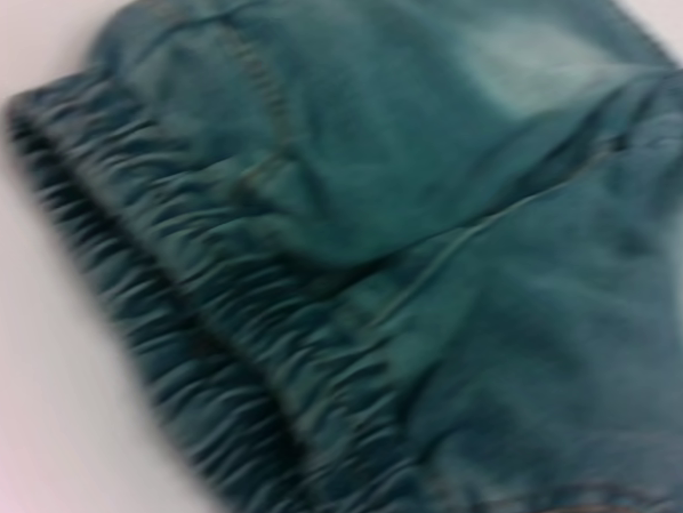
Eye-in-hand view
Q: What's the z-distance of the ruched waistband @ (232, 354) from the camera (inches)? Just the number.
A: 8.9
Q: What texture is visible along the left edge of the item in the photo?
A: Gathered, wrinkled folds
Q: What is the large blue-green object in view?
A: A garment, apparently shorts or trousers
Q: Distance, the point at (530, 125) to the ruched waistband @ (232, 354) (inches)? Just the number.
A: 8.7
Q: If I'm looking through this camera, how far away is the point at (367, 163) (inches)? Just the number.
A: 11.9
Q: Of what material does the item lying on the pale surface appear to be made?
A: Denim fabric
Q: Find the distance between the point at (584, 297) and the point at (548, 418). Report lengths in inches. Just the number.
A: 2.5
